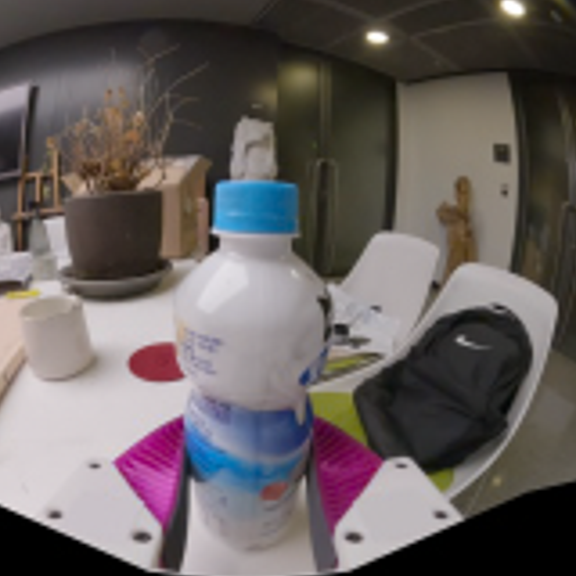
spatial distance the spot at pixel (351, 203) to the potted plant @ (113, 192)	11 feet
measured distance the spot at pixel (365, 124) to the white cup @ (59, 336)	13 feet
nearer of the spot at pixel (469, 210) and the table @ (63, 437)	the table @ (63, 437)
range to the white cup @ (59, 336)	1 foot
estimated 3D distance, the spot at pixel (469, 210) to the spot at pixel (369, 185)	4 feet
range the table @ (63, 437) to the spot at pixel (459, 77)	14 feet
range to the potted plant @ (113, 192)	2 feet
